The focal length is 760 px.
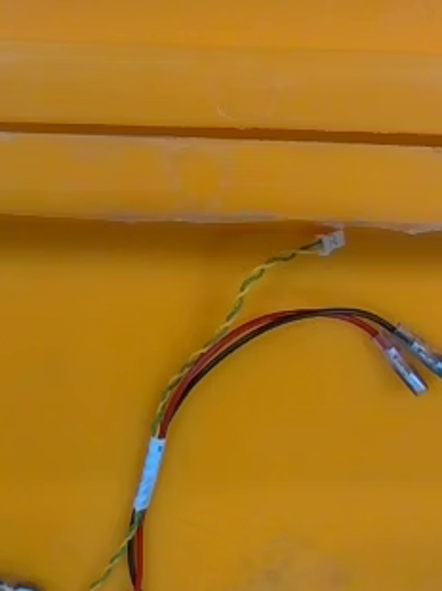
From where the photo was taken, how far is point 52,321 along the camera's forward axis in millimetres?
221

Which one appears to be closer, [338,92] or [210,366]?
[338,92]

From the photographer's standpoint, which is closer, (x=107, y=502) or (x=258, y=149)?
(x=258, y=149)

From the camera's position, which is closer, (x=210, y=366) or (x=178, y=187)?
(x=178, y=187)

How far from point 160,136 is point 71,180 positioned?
0.020 meters

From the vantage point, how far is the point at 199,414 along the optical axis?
225 millimetres

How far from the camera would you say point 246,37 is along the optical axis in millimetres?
211

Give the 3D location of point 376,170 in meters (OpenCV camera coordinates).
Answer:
(0.031, -0.024, 0.153)

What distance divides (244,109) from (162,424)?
0.345 feet

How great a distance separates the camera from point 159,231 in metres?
0.218

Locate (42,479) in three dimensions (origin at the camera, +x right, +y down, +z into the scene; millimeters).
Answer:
(-55, 56, 227)

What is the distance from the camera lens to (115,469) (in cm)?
22.7

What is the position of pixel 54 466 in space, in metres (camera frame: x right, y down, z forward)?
(-0.051, 0.052, 0.227)

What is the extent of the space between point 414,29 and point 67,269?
0.116 m

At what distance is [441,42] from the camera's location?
212 mm

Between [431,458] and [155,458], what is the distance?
8.5 cm

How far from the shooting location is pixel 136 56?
15.2cm

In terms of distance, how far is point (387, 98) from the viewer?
0.151m

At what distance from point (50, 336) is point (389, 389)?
10.2 cm

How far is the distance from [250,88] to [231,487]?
0.125 m

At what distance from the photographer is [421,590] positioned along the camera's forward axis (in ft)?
0.767
